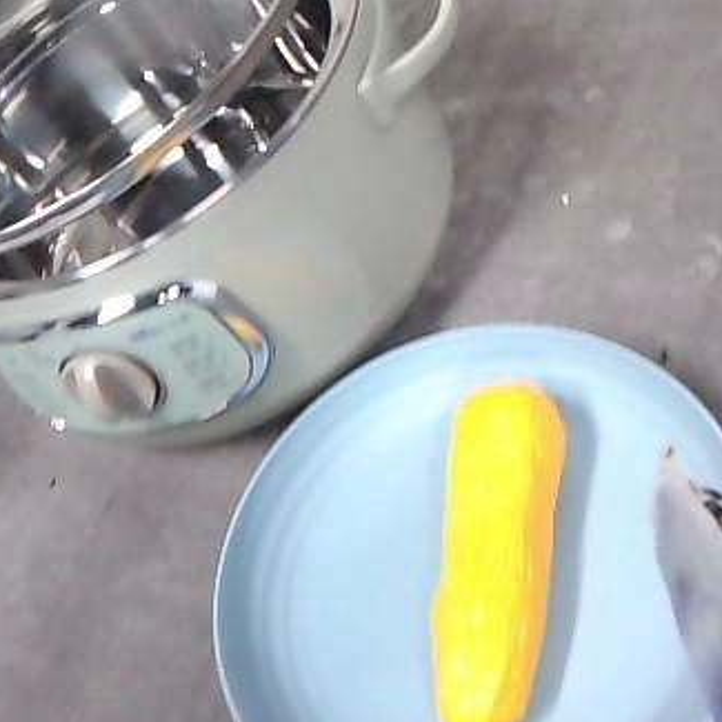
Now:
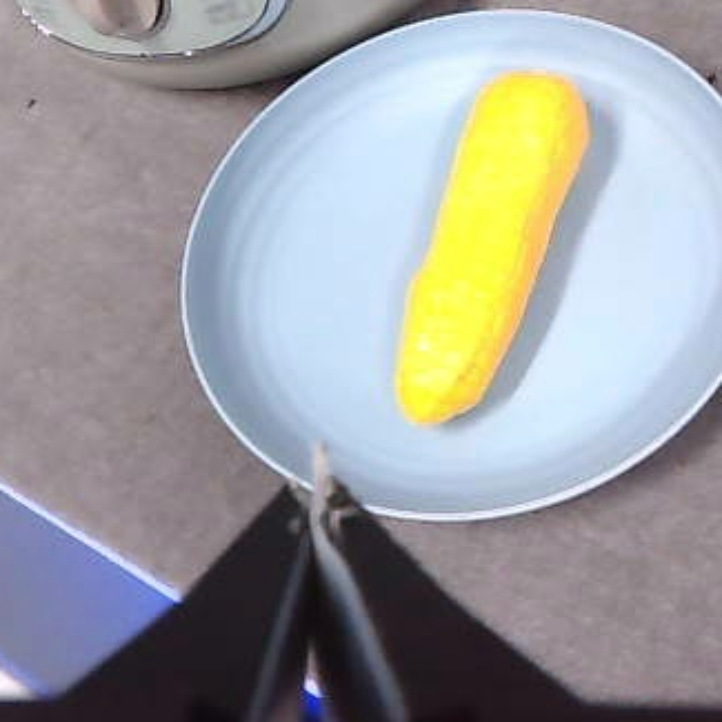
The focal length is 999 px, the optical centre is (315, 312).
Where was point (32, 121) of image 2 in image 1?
[55, 499]
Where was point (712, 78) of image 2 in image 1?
[663, 358]
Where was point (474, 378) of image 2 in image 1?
[511, 697]
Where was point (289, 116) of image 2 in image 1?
[291, 457]
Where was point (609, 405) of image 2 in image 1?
[651, 698]
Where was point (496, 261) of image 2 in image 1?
[506, 572]
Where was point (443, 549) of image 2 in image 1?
out of view
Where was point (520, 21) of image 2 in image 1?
[481, 336]
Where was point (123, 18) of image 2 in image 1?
[125, 405]
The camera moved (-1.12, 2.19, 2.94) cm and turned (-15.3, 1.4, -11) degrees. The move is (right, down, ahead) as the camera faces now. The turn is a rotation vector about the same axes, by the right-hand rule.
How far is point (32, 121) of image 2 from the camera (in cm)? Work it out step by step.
Same point in image 1: (55, 499)
Lens distortion: small
Corrected for the turn = (55, 499) rotated by (15.3, -1.4, 11) degrees = (25, 177)
Shift in y = 177 - 121 = 56 px
Pixels from centre = 177 - 312 = -135 px
Depth = (focal length * move down - pixels from centre * move ahead) / shift = (999 * 2.19 - (-135) * 2.94) / 56 = (2187.81 - (-396.9)) / 56 = 2584.71 / 56 = 46.2 cm
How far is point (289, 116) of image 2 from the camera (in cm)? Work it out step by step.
Same point in image 1: (291, 457)
Lens distortion: small
Corrected for the turn = (291, 457) rotated by (15.3, -1.4, 11) degrees = (265, 181)
Shift in y = 181 - 116 = 65 px
Pixels from centre = 181 - 312 = -131 px
Depth = (focal length * move down - pixels from centre * move ahead) / shift = (999 * 2.19 - (-131) * 2.94) / 65 = (2187.81 - (-385.14)) / 65 = 2572.95 / 65 = 39.6 cm
